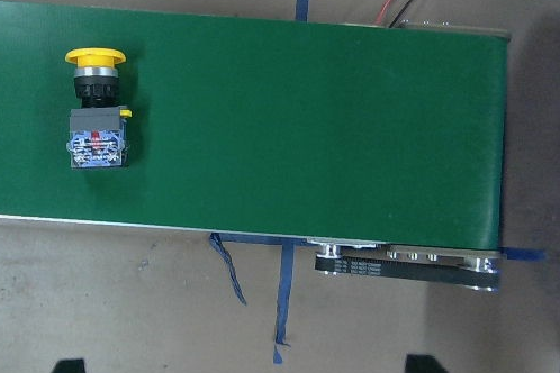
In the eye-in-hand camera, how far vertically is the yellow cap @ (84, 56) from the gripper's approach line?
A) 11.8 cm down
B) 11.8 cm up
B) 11.8 cm up

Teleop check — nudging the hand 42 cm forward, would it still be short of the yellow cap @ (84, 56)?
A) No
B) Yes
A) No

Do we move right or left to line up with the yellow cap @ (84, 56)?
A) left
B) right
A) left

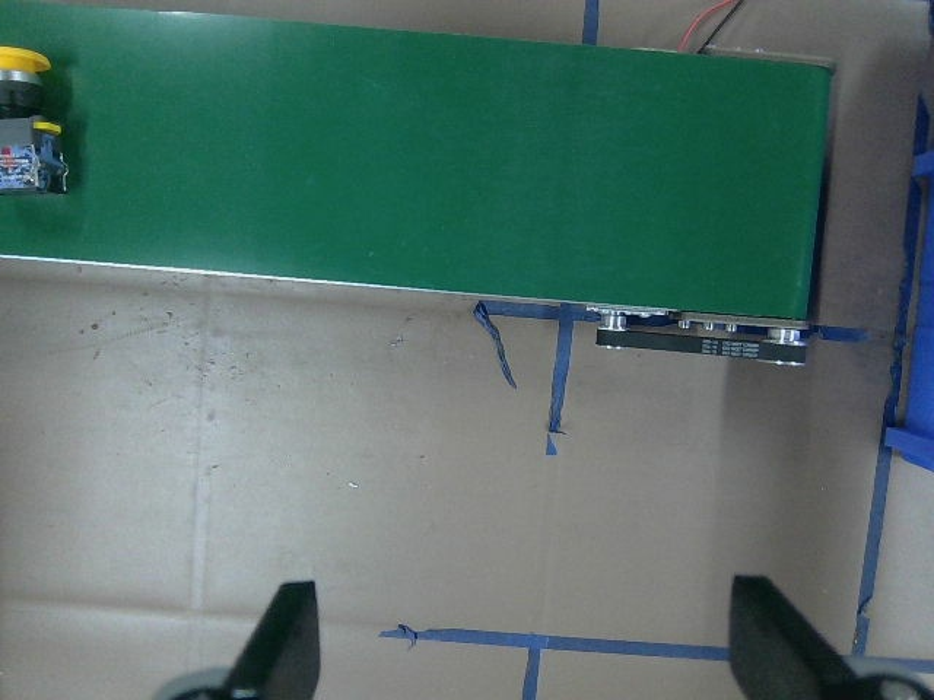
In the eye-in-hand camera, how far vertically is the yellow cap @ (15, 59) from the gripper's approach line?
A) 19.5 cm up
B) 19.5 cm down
A) 19.5 cm up

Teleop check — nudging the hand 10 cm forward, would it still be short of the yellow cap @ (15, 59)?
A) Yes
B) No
A) Yes

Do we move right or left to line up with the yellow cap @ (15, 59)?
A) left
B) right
A) left

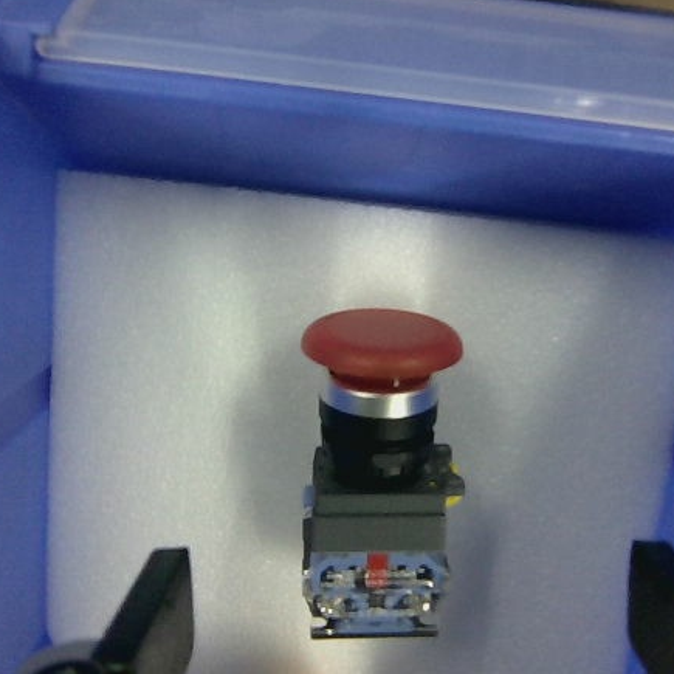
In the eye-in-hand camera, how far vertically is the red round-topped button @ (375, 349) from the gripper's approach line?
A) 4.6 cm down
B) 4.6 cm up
B) 4.6 cm up

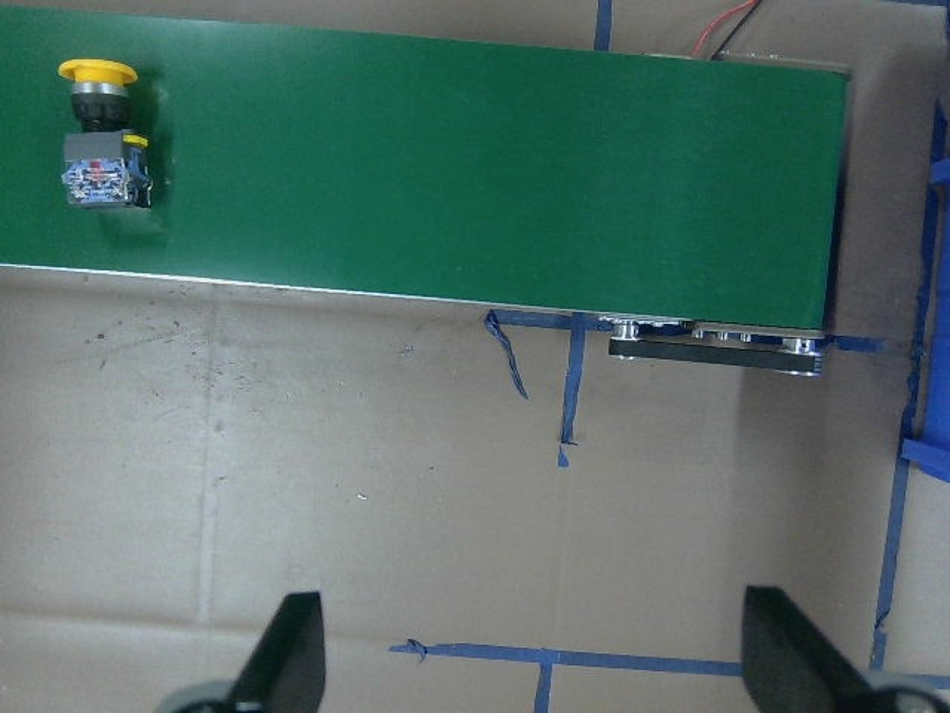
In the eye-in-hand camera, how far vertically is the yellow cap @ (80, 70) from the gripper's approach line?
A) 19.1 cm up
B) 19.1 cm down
A) 19.1 cm up

